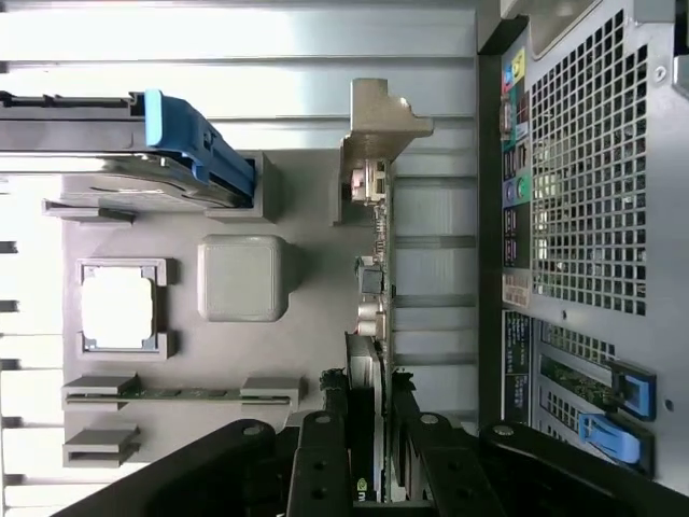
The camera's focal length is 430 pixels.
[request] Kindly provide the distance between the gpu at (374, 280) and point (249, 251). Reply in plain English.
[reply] Best guess: 0.045 metres.
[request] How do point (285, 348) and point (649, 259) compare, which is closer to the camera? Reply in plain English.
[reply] It looks like point (649, 259) is nearer.
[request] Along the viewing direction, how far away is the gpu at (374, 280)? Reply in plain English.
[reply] 0.151 metres or so.
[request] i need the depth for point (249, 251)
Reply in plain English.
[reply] Around 0.138 metres.
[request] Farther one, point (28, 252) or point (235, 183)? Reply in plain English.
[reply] Point (28, 252), I'd say.
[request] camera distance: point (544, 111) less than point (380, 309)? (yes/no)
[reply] No
